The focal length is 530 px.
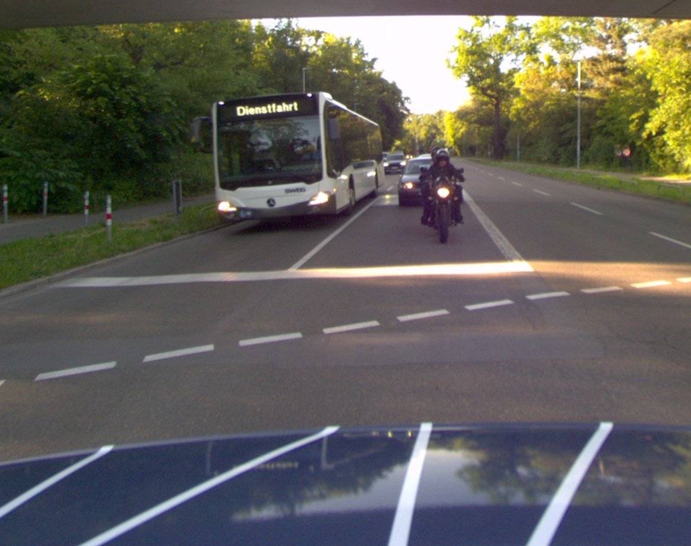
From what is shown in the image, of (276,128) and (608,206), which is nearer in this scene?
(276,128)

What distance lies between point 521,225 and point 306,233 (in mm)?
4725

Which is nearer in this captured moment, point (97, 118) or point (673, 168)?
point (97, 118)

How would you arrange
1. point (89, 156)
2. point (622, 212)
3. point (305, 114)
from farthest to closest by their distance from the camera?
point (89, 156), point (622, 212), point (305, 114)

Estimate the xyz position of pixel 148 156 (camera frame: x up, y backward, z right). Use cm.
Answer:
(399, -1875, -649)

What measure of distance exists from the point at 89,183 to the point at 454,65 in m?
61.3

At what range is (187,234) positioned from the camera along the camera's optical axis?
1224cm

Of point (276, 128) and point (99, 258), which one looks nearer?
point (99, 258)

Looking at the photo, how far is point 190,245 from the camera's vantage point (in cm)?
1169

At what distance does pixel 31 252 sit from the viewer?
1069cm

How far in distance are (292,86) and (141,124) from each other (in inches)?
1258

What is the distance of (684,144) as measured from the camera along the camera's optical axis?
23.4 meters

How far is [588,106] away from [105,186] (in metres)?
39.7

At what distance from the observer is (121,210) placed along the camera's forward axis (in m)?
17.4

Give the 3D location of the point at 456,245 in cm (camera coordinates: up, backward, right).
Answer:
(47, -925, 199)

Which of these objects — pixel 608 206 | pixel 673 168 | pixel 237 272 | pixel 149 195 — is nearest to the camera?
pixel 237 272

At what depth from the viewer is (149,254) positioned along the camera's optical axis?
1073cm

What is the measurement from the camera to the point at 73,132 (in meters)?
16.7

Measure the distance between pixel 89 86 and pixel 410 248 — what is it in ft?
46.2

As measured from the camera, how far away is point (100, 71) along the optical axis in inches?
721

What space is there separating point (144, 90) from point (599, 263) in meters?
17.4

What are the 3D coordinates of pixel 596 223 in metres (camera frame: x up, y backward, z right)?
(1.07, -11.56, 5.80)

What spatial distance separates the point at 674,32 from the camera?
829 inches
